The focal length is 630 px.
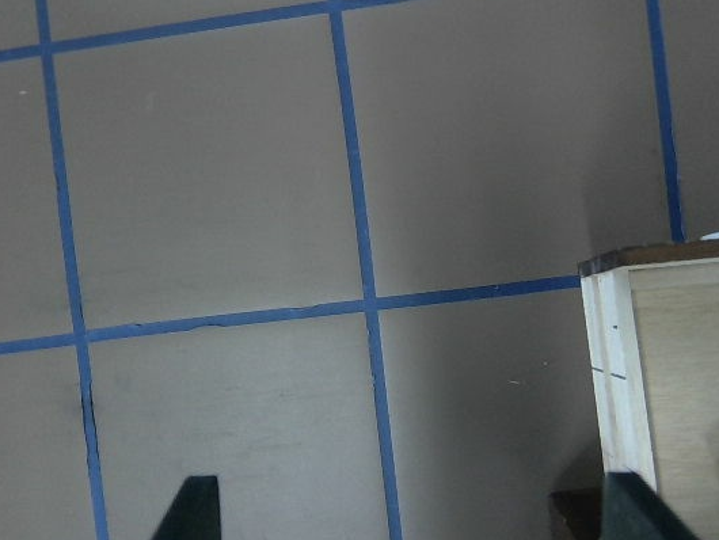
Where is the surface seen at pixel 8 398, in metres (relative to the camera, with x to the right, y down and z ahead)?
(-0.293, 0.107, 0.526)

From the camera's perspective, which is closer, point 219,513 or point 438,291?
point 219,513

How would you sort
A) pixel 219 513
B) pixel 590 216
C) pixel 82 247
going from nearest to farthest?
pixel 219 513, pixel 590 216, pixel 82 247

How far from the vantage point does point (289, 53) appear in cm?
50.2

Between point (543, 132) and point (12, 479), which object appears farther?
point (12, 479)

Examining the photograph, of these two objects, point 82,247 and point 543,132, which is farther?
point 82,247

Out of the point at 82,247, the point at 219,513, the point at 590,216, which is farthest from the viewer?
the point at 82,247

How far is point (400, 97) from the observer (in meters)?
0.496

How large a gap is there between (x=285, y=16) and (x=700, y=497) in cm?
44.4

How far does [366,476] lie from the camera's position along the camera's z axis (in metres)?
0.505

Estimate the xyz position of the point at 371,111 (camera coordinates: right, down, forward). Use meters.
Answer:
(0.009, -0.126, 0.498)

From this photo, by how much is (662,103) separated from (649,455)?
0.938ft

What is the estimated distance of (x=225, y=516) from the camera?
0.515 metres

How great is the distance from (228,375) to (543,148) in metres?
0.309

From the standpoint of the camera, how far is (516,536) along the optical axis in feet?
1.631

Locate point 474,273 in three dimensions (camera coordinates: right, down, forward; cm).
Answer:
(9.0, 0.3, 49.5)

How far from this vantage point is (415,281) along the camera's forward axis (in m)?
0.498

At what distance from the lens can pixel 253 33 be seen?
50.4cm

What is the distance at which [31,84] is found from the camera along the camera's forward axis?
20.44 inches

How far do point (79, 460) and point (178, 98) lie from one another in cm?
31.0

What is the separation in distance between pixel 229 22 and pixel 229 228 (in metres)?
0.167

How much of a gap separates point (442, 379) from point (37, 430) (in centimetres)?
33.9

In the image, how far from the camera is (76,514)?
1.720 ft
